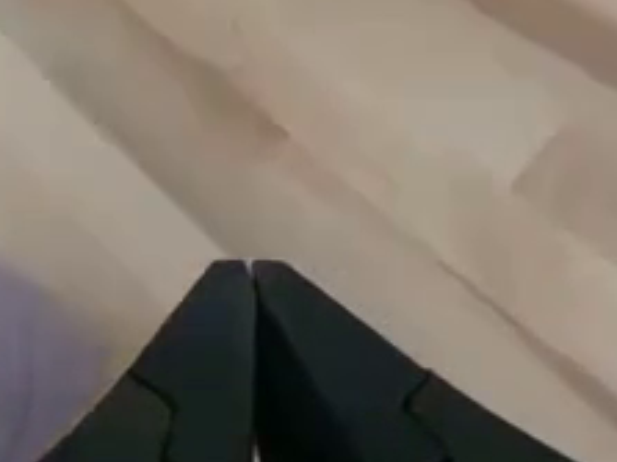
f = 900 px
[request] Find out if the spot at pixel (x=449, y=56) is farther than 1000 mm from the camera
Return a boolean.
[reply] False
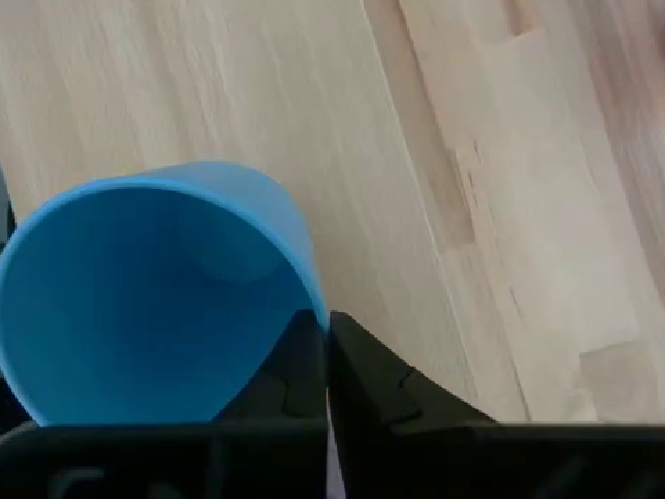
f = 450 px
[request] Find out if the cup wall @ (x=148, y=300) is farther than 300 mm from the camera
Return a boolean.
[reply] False
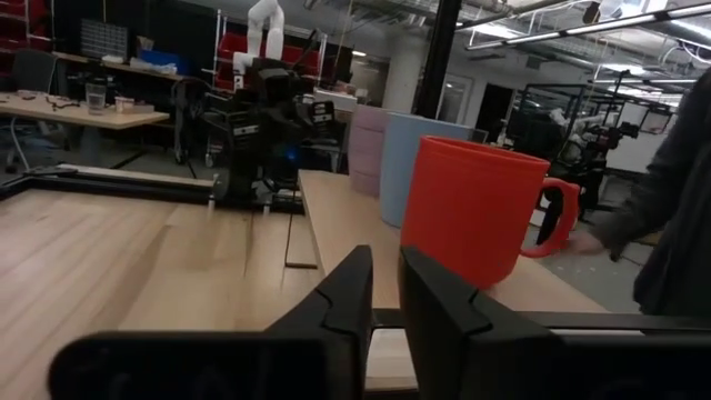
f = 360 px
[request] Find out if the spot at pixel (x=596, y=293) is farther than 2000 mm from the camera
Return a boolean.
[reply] True
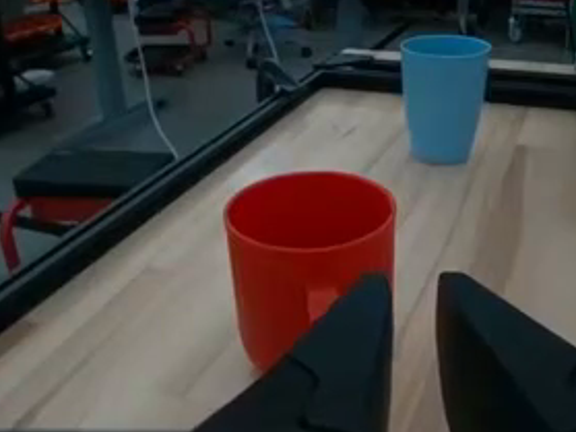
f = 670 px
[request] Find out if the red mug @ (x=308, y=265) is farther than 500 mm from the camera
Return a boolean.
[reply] False
